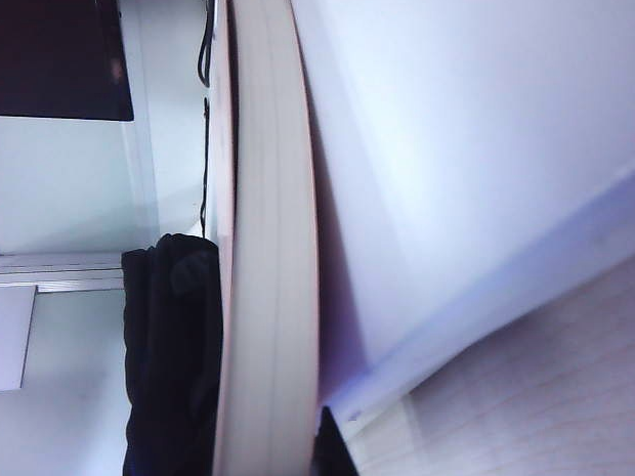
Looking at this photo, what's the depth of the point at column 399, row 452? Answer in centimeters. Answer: 21.5 cm
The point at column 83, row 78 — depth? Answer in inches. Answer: 17.4 in
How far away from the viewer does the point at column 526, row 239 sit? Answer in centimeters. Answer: 6.8 cm
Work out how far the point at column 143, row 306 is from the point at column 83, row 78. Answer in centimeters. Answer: 22.4 cm
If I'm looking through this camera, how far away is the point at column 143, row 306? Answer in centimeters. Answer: 40.1 cm
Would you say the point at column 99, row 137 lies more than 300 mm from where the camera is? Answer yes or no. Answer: yes
